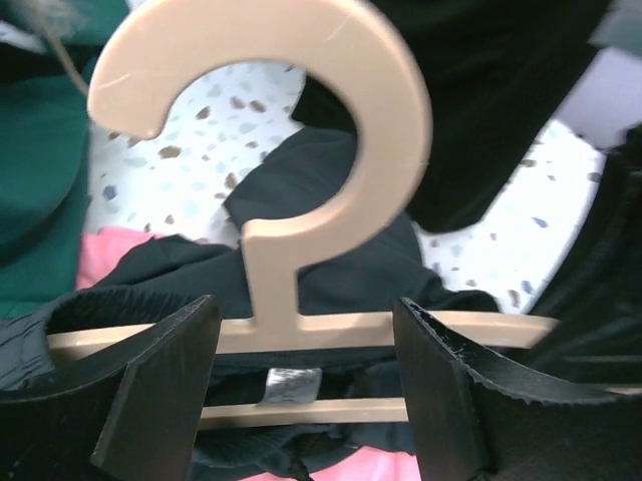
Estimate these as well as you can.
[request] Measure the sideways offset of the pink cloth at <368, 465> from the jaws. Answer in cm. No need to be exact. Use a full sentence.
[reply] The lateral shift required before the jaws line up with the pink cloth at <368, 465> is 4 centimeters right.
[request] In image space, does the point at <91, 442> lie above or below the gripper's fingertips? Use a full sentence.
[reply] The point at <91, 442> appears below the gripper's fingertips in the image.
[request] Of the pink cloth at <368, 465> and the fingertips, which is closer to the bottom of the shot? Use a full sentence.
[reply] The pink cloth at <368, 465> is closer to the bottom edge than the fingertips.
